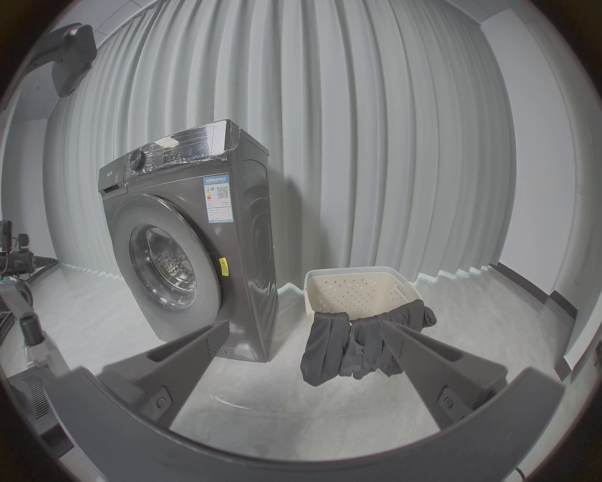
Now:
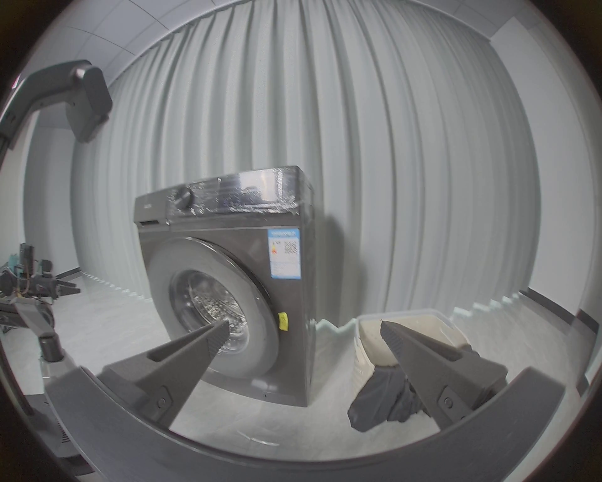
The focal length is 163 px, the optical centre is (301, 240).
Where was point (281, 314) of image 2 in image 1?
[221, 260]
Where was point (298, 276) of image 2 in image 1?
[231, 219]
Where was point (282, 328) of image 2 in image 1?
[224, 273]
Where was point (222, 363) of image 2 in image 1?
[176, 319]
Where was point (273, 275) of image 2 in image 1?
[210, 221]
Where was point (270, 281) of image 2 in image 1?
[208, 227]
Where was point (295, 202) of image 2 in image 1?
[224, 150]
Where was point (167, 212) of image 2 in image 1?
[124, 175]
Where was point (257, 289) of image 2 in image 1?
[195, 233]
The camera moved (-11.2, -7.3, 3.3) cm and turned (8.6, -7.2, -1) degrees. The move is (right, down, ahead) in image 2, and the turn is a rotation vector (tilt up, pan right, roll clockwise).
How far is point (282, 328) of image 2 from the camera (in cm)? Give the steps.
Match in image 1: (224, 273)
Lens distortion: too large to triangulate
Estimated depth ≈ 39.3 cm
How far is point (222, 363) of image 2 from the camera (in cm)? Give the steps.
Match in image 1: (176, 319)
Lens distortion: too large to triangulate
Estimated depth ≈ 45.1 cm
